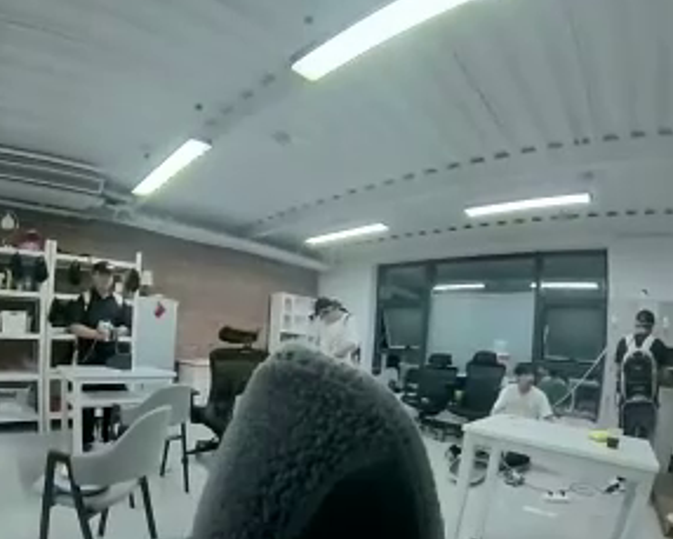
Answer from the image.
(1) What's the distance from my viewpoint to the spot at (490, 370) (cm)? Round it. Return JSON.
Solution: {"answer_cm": 429}
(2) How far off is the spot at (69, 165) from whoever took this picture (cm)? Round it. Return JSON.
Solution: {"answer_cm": 304}
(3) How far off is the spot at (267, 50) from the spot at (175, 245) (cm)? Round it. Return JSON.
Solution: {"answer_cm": 319}
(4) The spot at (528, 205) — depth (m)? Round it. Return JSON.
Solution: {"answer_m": 3.51}
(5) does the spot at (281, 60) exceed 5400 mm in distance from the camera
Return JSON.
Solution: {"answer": false}
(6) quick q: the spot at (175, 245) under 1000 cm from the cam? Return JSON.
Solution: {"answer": true}
